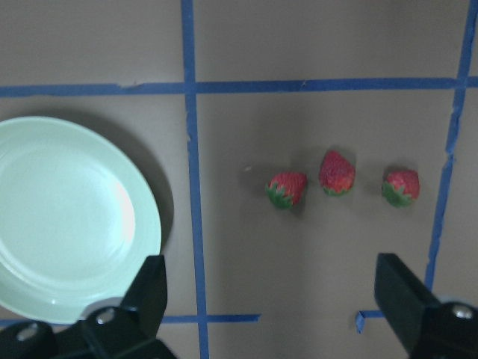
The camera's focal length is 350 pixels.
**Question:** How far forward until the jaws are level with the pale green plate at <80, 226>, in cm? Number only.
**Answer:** 16.5

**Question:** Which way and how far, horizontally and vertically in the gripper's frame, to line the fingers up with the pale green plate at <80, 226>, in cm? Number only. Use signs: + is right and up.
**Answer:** -17.3, -4.3

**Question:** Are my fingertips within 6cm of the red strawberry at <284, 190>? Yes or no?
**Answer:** No.

